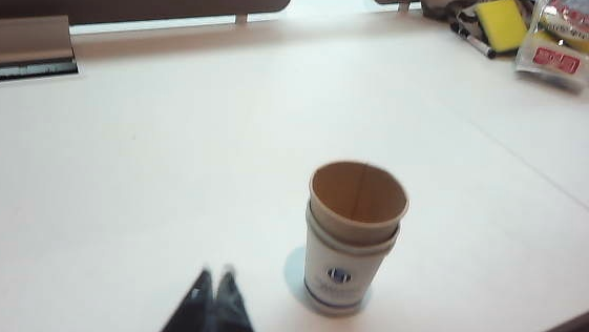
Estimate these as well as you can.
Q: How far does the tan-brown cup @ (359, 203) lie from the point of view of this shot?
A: 40.8 cm
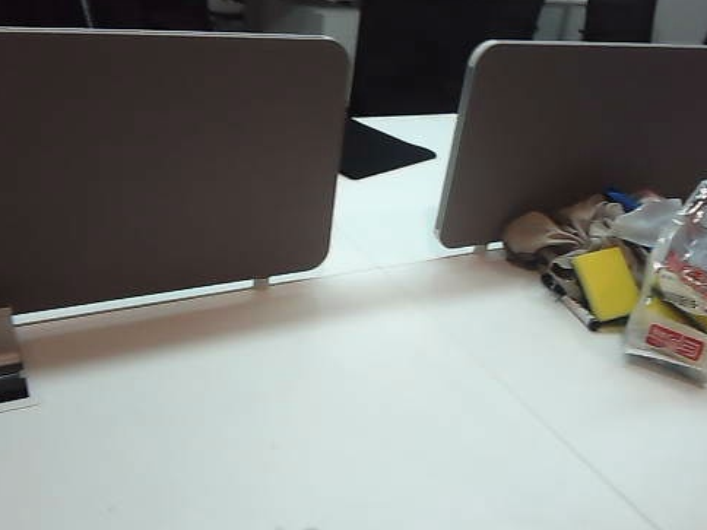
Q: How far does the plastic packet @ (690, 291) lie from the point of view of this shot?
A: 89.2 cm
